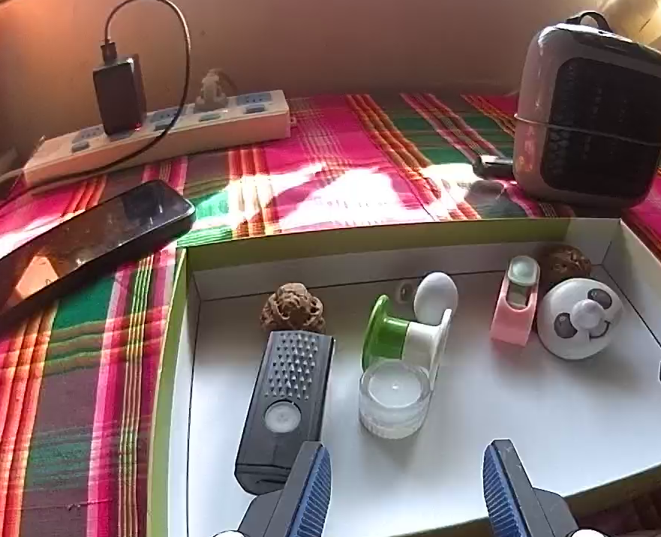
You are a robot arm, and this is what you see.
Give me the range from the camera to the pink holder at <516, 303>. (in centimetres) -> 20.4 cm.
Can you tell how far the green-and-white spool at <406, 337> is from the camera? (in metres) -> 0.178 m.
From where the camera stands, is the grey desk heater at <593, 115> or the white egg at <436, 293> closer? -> The white egg.
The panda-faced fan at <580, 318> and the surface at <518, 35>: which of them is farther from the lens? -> The surface at <518, 35>.
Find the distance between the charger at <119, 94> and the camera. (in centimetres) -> 36.3 cm.
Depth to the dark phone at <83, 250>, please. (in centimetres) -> 26.4 cm.
